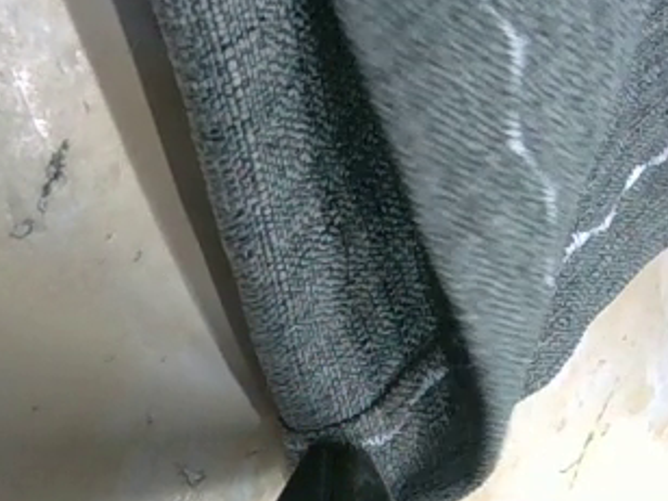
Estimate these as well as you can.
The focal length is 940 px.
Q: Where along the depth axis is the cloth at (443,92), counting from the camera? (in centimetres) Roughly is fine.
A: 13 cm
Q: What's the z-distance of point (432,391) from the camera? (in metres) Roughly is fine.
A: 0.15 m
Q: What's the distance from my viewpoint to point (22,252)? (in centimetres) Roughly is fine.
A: 10 cm
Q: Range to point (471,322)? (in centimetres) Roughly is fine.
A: 14 cm
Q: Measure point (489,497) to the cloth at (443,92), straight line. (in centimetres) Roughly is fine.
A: 11 cm
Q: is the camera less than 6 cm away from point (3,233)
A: No
